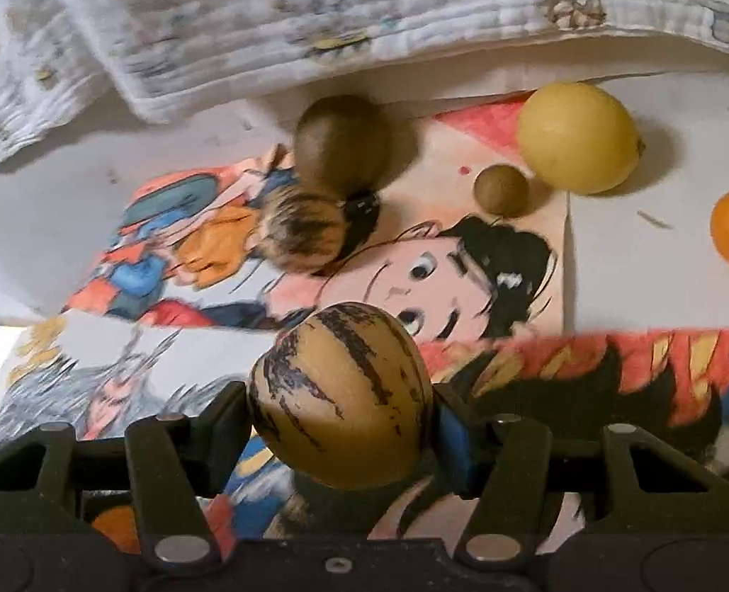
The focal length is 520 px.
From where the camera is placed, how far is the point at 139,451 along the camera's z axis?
0.256ft

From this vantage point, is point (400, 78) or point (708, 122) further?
point (400, 78)

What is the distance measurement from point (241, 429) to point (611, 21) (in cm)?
23.5

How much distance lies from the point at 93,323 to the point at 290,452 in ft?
0.930

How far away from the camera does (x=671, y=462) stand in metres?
0.072

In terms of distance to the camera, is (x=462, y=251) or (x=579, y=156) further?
(x=462, y=251)

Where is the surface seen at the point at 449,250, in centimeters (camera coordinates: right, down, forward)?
(4.3, -2.3, 26.8)

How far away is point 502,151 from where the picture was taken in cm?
29.4

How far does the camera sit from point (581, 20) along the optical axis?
8.40 inches

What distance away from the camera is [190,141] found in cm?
40.3

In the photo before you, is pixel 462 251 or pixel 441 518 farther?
pixel 462 251

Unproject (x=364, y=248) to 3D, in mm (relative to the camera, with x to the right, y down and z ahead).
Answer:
(0, -26, 294)

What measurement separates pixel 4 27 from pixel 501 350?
0.423m

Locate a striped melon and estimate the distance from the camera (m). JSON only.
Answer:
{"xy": [341, 395], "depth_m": 0.114}

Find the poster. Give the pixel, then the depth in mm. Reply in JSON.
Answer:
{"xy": [476, 270], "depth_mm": 251}

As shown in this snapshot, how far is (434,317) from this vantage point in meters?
0.242

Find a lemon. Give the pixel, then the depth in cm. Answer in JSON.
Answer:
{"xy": [576, 136], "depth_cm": 22.4}

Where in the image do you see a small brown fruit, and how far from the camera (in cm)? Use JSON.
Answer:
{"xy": [500, 188], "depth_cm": 25.0}

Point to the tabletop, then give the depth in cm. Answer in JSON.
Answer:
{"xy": [652, 277], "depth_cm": 20.6}

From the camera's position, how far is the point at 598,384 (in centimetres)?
18.3

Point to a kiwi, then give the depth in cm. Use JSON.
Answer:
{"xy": [345, 143], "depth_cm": 30.3}

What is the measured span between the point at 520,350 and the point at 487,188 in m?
0.087

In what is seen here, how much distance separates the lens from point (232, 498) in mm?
216
